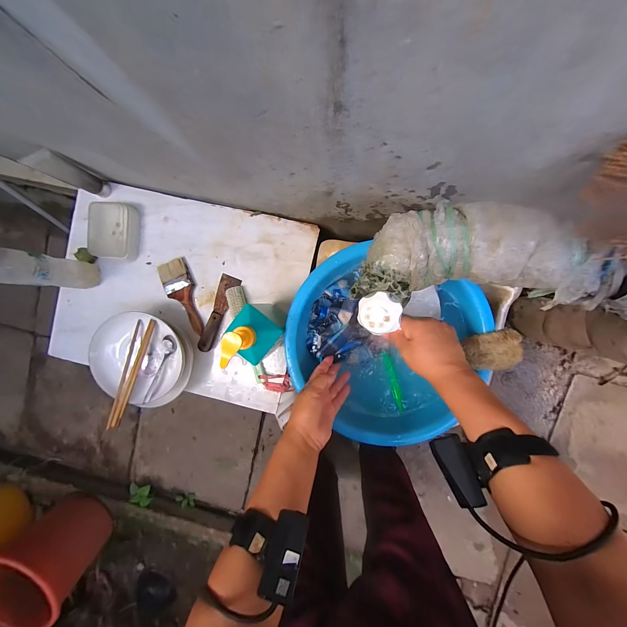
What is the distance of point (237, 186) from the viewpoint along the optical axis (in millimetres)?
472

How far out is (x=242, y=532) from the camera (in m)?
0.30

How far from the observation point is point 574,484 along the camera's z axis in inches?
9.99

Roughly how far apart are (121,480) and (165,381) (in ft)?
2.95

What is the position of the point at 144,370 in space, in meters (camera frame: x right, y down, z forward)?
(-0.375, 0.126, 0.604)

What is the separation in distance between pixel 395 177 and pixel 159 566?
5.245 feet

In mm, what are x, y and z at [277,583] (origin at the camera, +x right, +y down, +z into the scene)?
(-33, 251, 254)

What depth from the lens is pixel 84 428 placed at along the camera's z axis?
113.6cm

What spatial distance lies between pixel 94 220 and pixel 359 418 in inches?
28.63

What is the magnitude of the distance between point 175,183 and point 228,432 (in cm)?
89.4

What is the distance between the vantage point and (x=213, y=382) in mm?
657

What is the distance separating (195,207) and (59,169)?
262mm

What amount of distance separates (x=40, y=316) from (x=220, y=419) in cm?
84.0

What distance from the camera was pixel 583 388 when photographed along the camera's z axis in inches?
38.12

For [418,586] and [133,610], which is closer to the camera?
[418,586]

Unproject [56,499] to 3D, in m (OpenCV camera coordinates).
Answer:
(-1.010, 0.731, 1.071)

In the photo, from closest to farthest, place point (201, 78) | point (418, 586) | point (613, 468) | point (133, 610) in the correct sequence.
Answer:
point (201, 78) → point (418, 586) → point (613, 468) → point (133, 610)

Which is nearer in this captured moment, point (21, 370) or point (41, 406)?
point (41, 406)

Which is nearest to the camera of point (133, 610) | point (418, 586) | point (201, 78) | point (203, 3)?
point (203, 3)

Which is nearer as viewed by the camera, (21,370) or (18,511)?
(18,511)

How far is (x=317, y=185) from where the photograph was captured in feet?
1.25

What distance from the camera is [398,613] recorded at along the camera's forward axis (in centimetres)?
40.4

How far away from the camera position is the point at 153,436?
110.0cm
